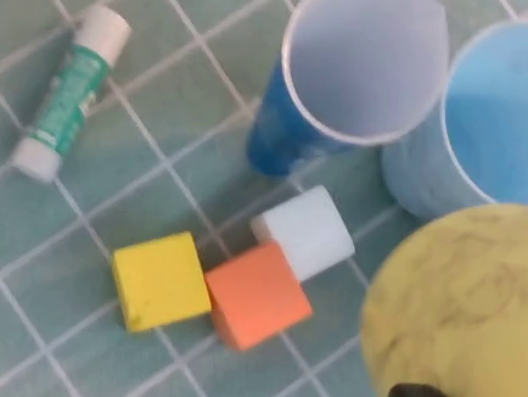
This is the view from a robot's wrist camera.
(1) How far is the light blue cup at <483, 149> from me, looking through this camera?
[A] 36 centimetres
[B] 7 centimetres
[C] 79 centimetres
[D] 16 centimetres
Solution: [A]
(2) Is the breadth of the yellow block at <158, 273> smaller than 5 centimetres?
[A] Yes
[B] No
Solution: [A]
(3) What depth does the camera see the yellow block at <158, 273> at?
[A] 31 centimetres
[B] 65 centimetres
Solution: [A]
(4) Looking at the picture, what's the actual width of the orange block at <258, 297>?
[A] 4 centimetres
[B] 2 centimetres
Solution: [A]
